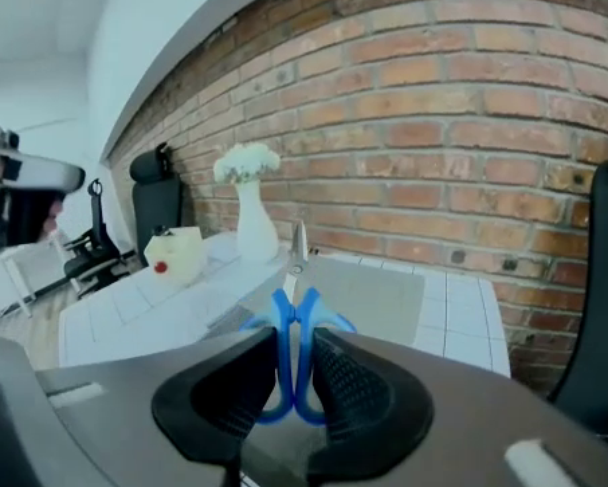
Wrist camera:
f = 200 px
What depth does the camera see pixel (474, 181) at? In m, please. Around 0.289 meters.
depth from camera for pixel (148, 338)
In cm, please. Looks like 27.7 centimeters.
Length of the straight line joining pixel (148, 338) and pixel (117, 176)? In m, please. Roughly 2.550 meters.
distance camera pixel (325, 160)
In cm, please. Its depth is about 42.9 centimeters.
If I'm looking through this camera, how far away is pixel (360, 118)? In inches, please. 13.8 inches or so.
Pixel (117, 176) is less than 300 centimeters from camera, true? yep
